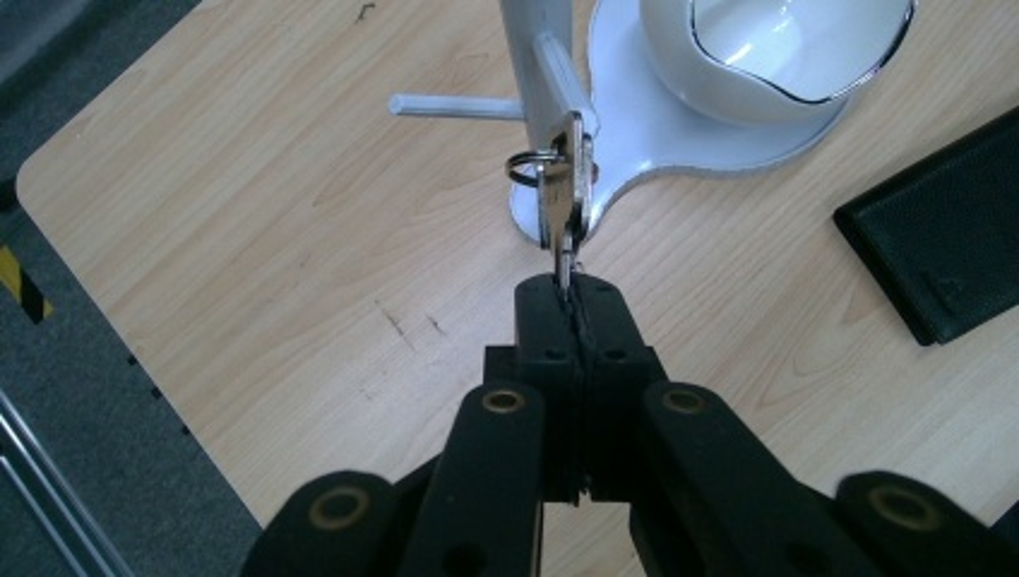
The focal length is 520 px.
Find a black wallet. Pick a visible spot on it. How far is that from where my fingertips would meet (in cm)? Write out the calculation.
Where the fingertips would meet: pixel (554, 323), depth ≈ 11.4 cm
Black wallet: pixel (928, 227), depth ≈ 29.5 cm
Forward = object depth − fingertip depth = 29.5 − 11.4 = 18.1 cm
Right of the fingertips ≈ 22.9 cm
Down from the fingertips ≈ -4.3 cm
Total distance = √(forward² + right² + down²) = √(18.1² + 22.9² + (-4.3)²) = 29.5 cm
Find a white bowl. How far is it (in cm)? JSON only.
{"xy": [763, 61], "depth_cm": 32.2}
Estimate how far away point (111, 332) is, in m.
1.046
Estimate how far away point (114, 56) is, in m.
1.105
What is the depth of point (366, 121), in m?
0.359
